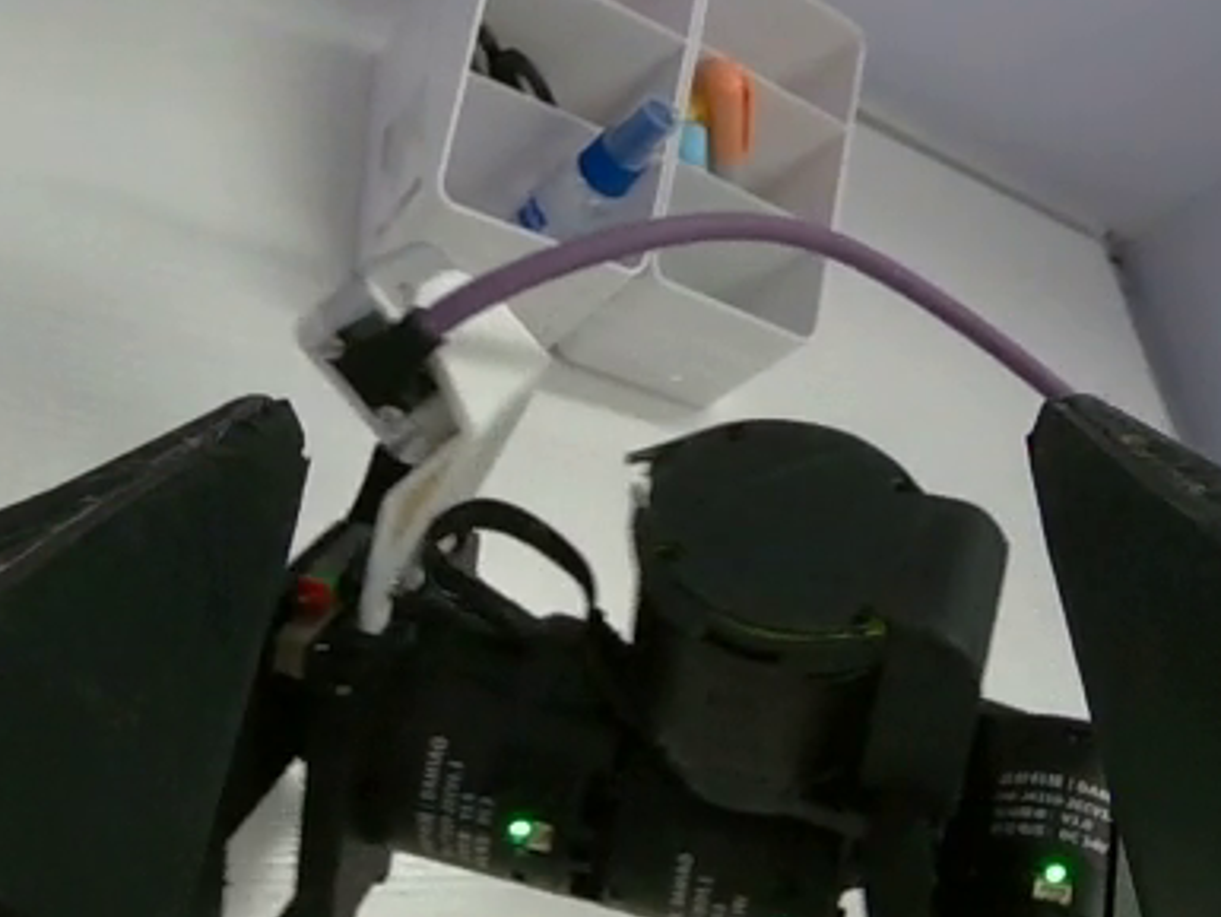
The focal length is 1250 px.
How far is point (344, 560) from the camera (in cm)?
26.9
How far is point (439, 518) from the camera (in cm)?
27.6
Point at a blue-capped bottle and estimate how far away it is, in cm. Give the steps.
Location: (588, 188)
Edges: (541, 230), (675, 114)
Apparent span = sqrt((675 - 541)^2 + (230 - 114)^2) = 177 px
Real span: about 6.9 cm
Depth = focal length * real span / apparent span = 1250 * 6.9 / 177 = 48.7 cm
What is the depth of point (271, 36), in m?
0.526
